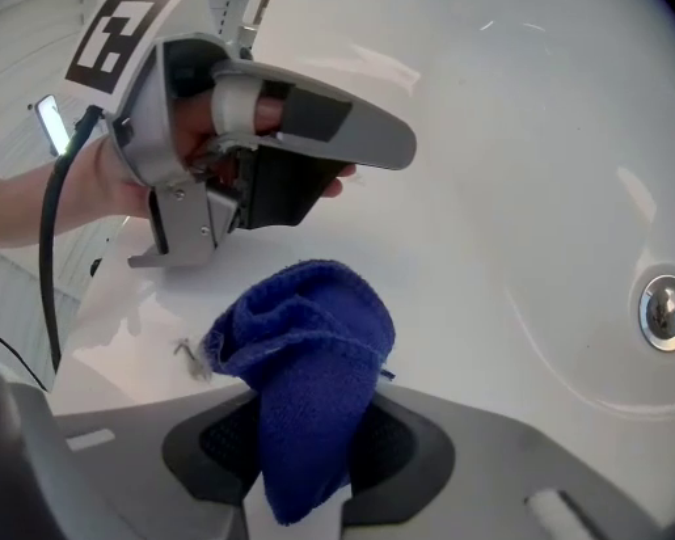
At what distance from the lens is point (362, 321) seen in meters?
0.086

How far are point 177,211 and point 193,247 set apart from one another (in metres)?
0.021

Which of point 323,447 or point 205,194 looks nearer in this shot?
point 323,447

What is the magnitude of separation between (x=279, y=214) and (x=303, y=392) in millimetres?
116

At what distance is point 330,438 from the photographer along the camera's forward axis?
61 mm

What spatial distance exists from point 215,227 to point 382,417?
12.0 centimetres

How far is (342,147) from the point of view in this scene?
83 millimetres

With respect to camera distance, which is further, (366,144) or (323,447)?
(366,144)

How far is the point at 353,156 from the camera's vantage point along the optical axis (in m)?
0.087

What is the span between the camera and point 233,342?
72 mm

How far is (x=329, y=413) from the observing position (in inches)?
2.42

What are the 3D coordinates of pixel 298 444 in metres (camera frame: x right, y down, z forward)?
(-0.013, 0.067, 0.058)

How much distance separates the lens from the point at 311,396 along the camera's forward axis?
62mm

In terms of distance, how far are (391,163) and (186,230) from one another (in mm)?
114

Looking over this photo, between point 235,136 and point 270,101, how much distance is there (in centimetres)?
2.2

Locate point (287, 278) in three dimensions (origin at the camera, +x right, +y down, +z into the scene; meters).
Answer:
(-0.022, 0.004, 0.084)

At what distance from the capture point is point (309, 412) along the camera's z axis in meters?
0.061

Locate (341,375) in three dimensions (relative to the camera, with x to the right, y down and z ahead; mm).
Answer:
(2, 38, 66)

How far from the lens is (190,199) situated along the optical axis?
0.081 meters

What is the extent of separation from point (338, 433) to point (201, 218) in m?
0.118
